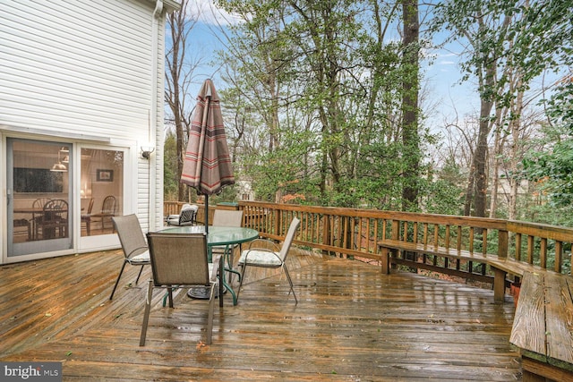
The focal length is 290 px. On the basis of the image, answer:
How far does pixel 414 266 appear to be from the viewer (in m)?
4.09

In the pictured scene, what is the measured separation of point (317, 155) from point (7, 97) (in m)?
5.53

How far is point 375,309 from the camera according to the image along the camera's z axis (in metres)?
2.98

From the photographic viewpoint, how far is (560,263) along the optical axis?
9.44 ft

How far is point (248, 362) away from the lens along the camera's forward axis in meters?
2.05

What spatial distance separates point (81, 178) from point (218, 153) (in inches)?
142

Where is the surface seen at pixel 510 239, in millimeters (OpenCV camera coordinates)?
(5654, 1219, 7246)

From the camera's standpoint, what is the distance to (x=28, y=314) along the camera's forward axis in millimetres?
2770

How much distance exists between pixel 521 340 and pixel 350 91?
6331 mm

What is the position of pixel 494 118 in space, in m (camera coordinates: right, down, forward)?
(2.82, -0.98, 3.90)

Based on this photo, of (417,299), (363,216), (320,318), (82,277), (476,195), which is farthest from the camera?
(476,195)

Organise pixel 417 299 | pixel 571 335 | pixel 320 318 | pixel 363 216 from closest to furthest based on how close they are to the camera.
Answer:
1. pixel 571 335
2. pixel 320 318
3. pixel 417 299
4. pixel 363 216

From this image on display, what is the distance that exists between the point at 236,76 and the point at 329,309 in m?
9.18

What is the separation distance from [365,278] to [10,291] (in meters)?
4.38

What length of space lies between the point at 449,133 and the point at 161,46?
9.80 meters

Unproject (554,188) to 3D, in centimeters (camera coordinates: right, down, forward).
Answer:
(361, -4, 387)

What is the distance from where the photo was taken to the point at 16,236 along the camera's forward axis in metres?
4.56

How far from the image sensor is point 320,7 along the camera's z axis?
20.6ft

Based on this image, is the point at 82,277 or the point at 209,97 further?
the point at 82,277

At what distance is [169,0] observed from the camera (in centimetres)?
598

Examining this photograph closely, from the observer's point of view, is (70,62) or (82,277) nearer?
(82,277)

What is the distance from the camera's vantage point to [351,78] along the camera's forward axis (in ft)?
23.3

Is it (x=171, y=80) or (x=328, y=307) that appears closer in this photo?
(x=328, y=307)
